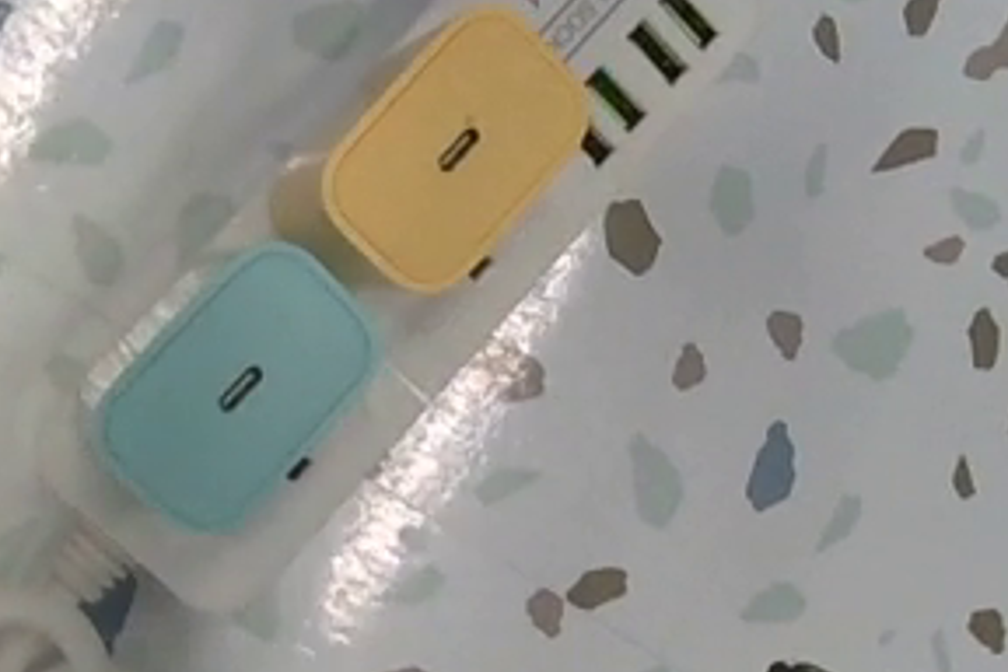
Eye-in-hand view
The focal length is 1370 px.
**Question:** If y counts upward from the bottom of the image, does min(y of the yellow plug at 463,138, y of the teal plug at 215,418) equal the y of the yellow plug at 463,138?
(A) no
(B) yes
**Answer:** (A)

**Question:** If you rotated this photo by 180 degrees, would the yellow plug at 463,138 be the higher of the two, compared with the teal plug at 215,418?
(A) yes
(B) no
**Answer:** (B)

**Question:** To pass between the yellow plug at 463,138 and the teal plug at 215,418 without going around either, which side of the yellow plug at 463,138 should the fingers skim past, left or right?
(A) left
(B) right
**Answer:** (A)

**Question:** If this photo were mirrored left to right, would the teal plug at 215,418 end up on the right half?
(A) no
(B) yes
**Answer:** (B)

